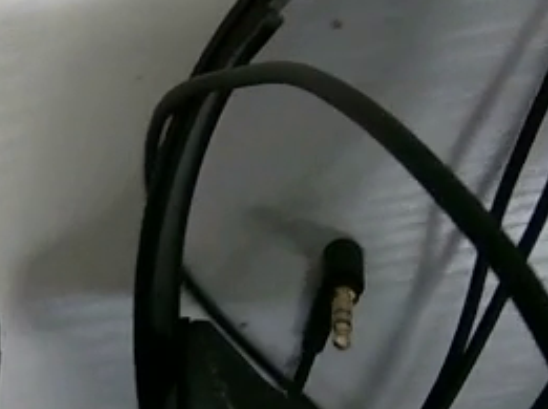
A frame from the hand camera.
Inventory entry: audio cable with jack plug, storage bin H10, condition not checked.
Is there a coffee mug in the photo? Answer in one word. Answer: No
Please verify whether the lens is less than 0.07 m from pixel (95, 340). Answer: no
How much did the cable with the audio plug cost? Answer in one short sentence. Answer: I can't tell its price from the photo.
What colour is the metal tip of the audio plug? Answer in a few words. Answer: Gold
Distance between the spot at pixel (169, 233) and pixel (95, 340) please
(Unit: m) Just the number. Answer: 0.036
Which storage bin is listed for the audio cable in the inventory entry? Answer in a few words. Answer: Bin H10
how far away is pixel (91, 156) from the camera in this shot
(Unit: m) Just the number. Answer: 0.150
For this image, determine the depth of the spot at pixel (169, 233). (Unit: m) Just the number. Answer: 0.142
